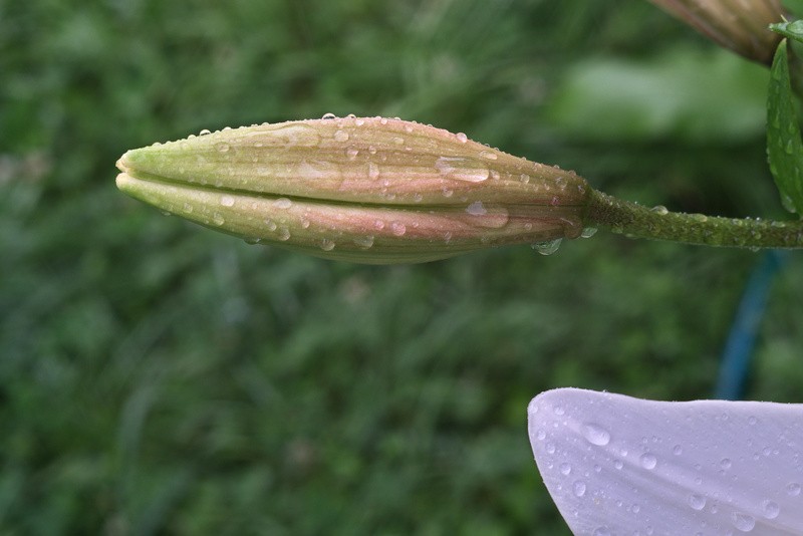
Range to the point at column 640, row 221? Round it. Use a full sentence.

The point at column 640, row 221 appears at a camera distance of 25 centimeters.

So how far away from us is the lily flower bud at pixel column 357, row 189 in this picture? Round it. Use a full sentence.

Relative to the camera, the lily flower bud at pixel column 357, row 189 sits at a depth of 24 centimeters.

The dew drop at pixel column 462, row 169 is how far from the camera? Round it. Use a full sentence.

The dew drop at pixel column 462, row 169 has a depth from the camera of 25 centimeters.

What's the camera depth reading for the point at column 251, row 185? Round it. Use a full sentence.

From the lens, the point at column 251, row 185 is about 24 centimeters away.

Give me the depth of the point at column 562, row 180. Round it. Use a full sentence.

Seen from the camera, the point at column 562, row 180 lies at a depth of 25 centimeters.

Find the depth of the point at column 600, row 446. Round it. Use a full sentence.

From the viewpoint of this photo, the point at column 600, row 446 is 24 centimeters away.

